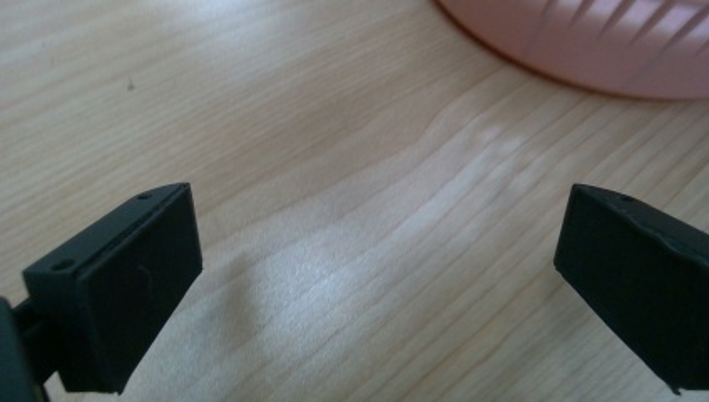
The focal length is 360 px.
[request] Q: distance between the spot at pixel (173, 66) and the spot at pixel (301, 228)?
A) 9 centimeters
B) 20 centimeters
C) 4 centimeters
D) 2 centimeters
[reply] A
[request] I want to know how far the spot at pixel (377, 128) is from the camera.
A) 7 centimeters
B) 4 centimeters
C) 14 centimeters
D) 2 centimeters
[reply] C
[request] Give me the depth of the spot at pixel (301, 228).
A) 12 centimeters
B) 6 centimeters
[reply] A
[request] Answer this for the image: the spot at pixel (443, 268) closer to the camera than the spot at pixel (173, 66)?
A) Yes
B) No
[reply] A
[request] Need depth of the spot at pixel (10, 195) from the camera.
A) 91 centimeters
B) 13 centimeters
C) 47 centimeters
D) 24 centimeters
[reply] B
[request] distance from camera to the spot at pixel (639, 319)?
A) 7 centimeters
B) 18 centimeters
C) 11 centimeters
[reply] A
[request] What's the distance to the spot at pixel (311, 275) from the camera position?
A) 6 centimeters
B) 12 centimeters
[reply] B
